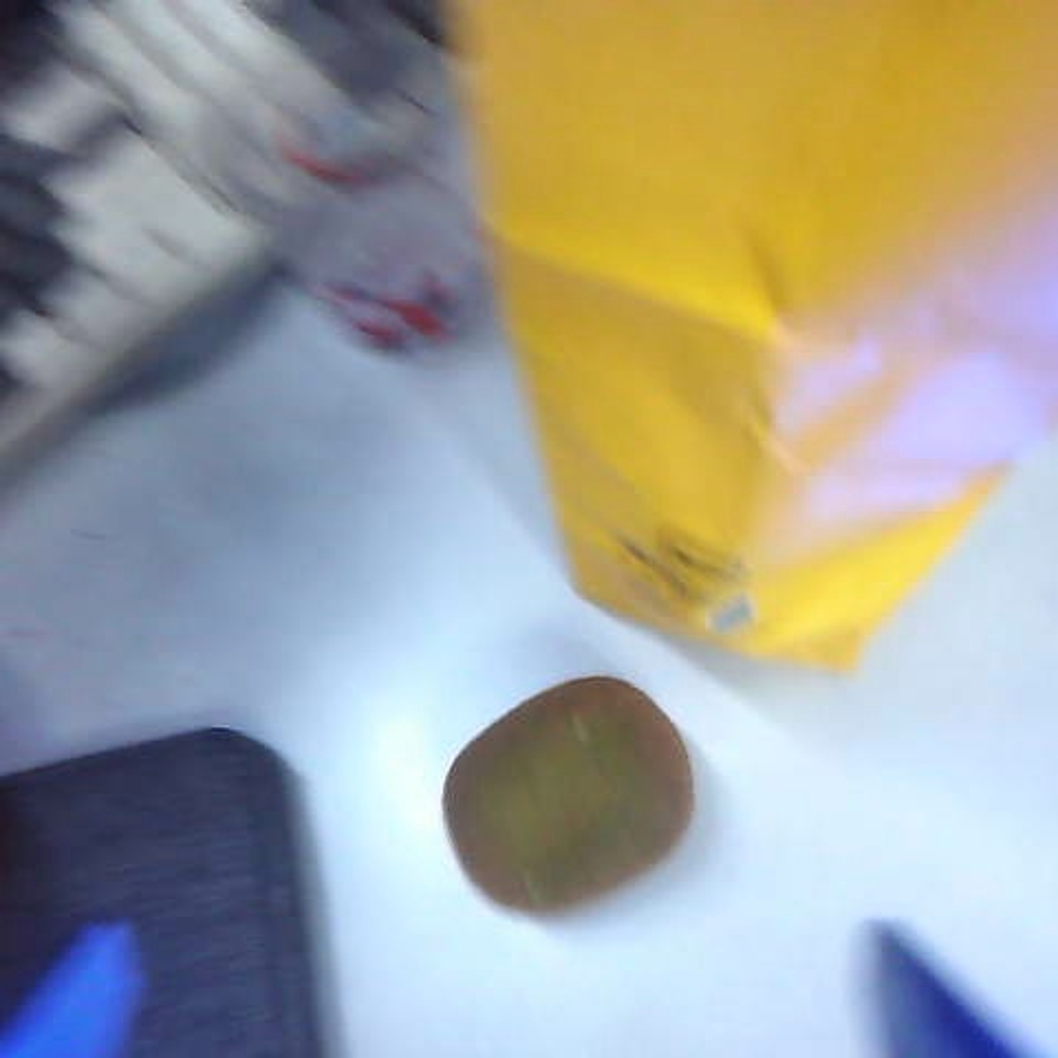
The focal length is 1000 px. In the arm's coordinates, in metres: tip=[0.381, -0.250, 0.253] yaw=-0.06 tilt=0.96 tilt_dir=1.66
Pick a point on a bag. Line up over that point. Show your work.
Bag: pixel (807, 289)
Spot straight below the gripper: (699, 985)
Gap right in the picture: about 0.036 m
Gap up in the picture: about 0.079 m
Picture right, in the arm's axes = (cos(yaw), sin(yaw)) = (cos(-0.06), sin(-0.06)) = (0.998, -0.060)
Picture up, in the arm's axes = (-sin(yaw), cos(yaw)) = (0.060, 0.998)
Move = gap right * picture right + gap up * picture up = 0.036 * (0.998, -0.060) + 0.079 * (0.060, 0.998) = (0.041, 0.077) m
Goal = tip + move = (0.381, -0.250) + (0.041, 0.077) = (0.422, -0.173) m
Distance to move = sqrt(0.041^2 + 0.077^2) = 0.087 m
Already lined up (within 0.02 m)? 0.087 >= 0.02, so no
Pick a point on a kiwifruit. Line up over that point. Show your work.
Kiwifruit: pixel (569, 796)
Spot straight below the gripper: (699, 985)
Gap right in the picture: about -0.029 m
Gap up in the picture: about 0.045 m
Picture right, in the arm's axes = (cos(yaw), sin(yaw)) = (cos(-0.06), sin(-0.06)) = (0.998, -0.060)
Picture up, in the arm's axes = (-sin(yaw), cos(yaw)) = (0.060, 0.998)
Move = gap right * picture right + gap up * picture up = -0.029 * (0.998, -0.060) + 0.045 * (0.060, 0.998) = (-0.026, 0.047) m
Goal = tip + move = (0.381, -0.250) + (-0.026, 0.047) = (0.355, -0.203) m
Distance to move = sqrt((-0.026)^2 + 0.047^2) = 0.054 m
Already lined up (within 0.02 m)? 0.054 >= 0.02, so no
